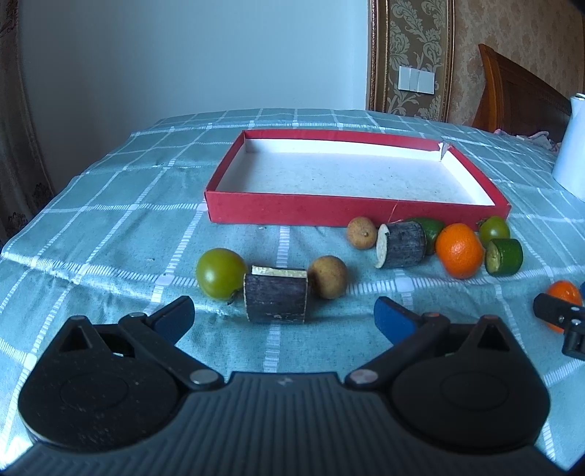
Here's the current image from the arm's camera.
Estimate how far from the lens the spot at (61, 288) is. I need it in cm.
17.8 centimetres

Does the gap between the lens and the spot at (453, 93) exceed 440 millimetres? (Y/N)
Y

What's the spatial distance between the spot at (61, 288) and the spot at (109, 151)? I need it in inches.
32.6 inches

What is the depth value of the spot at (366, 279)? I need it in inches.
7.6 inches

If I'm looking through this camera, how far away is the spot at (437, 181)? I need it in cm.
32.4 centimetres

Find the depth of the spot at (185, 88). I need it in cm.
75.8 centimetres

